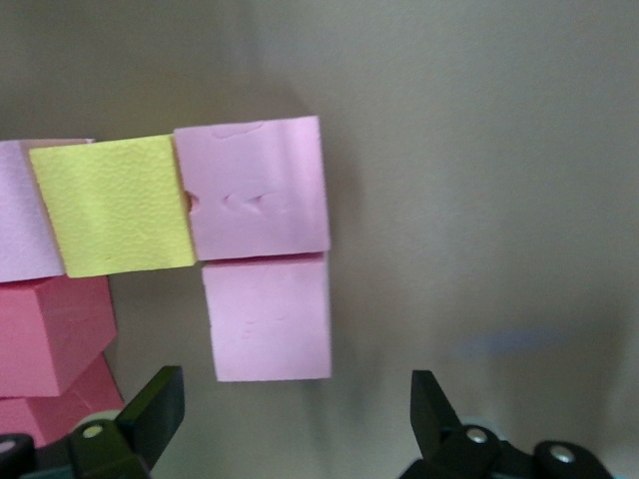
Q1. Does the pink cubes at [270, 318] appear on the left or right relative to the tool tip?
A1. left

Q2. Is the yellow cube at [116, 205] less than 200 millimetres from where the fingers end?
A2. yes

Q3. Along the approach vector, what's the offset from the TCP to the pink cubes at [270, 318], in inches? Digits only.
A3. 0.9

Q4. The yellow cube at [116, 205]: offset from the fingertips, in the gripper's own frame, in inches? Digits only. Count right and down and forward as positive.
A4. (-3.2, -3.1, 0.4)

